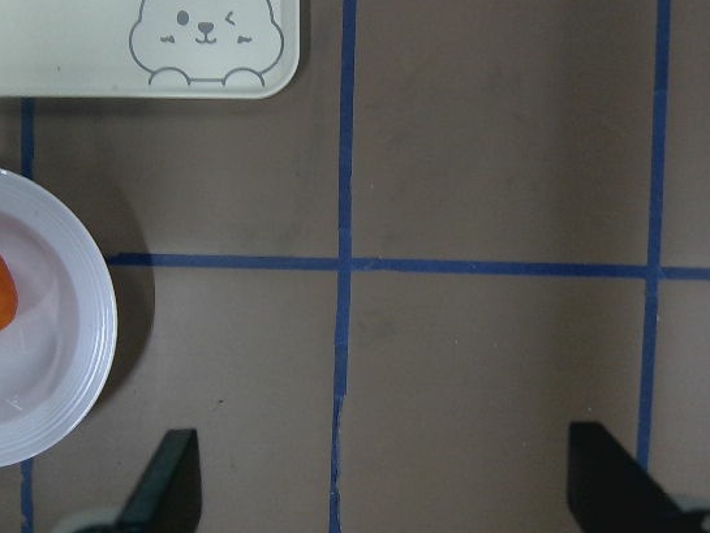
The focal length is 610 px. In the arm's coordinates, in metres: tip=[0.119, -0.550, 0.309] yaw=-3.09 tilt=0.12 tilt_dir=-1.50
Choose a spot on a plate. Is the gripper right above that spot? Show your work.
Plate: at (0, 399)
Spot straight below the gripper: (353, 299)
Offset right in the image ≈ -0.271 m
Offset up in the image ≈ -0.070 m
Image right, in the arm's axes = (cos(yaw), sin(yaw)) = (cos(-3.09), sin(-3.09)) = (-0.999, -0.052)
Image up, in the arm's axes = (-sin(yaw), cos(yaw)) = (0.052, -0.999)
Move = offset right · image right + offset up · image up = -0.271 · (-0.999, -0.052) + (-0.070) · (0.052, -0.999) = (0.267, 0.084) m
Goal = tip + move = (0.119, -0.550) + (0.267, 0.084) = (0.386, -0.466) m
Length of the move = √(0.267² + 0.084²) = 0.280 m
Lined up (within 0.02 m)? 0.280 ≥ 0.02, so no
